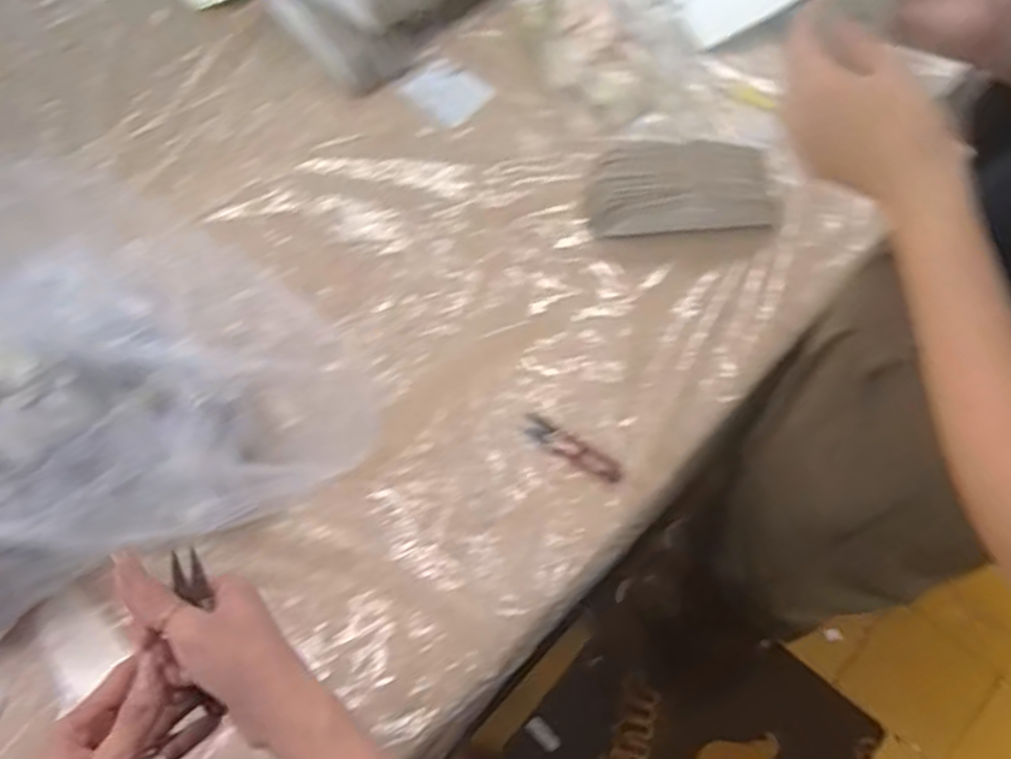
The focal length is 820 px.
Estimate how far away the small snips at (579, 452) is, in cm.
74.2
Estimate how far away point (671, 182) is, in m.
0.812
